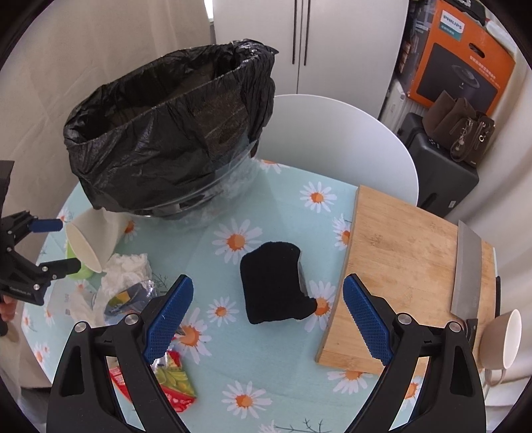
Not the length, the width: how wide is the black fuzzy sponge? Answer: 6.1 centimetres.
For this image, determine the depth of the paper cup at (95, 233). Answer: 19.9 centimetres.
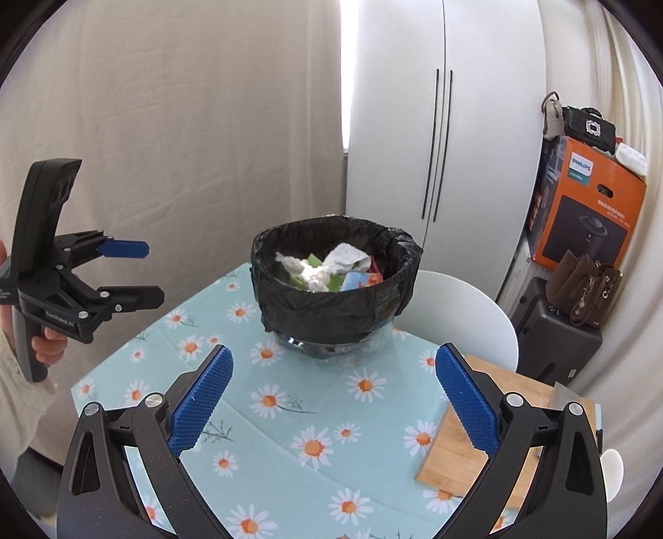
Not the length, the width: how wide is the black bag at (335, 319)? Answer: 23.1 centimetres.
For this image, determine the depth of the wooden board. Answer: 24.8 centimetres.
